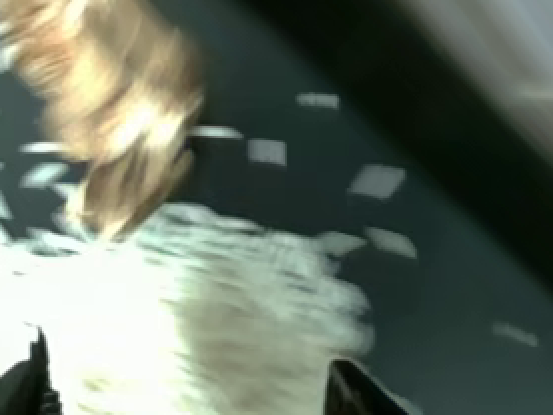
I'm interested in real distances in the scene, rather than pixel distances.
Q1. What's the straight distance from pixel column 512, row 398 over to pixel column 508, row 18?
A1. 3 inches

Q2. Pixel column 466, row 270 — depth?
A2. 6 inches

Q3. Along the viewing direction, how far away is pixel column 70, row 314?
A3. 5 inches

Q4. Is pixel column 410, row 88 nearer than 2 inches to the camera or not? (Y/N)
A4. N

Q5. does pixel column 508, row 18 sit closer to the lens than pixel column 512, row 398 does
(Y/N)
A5. Y

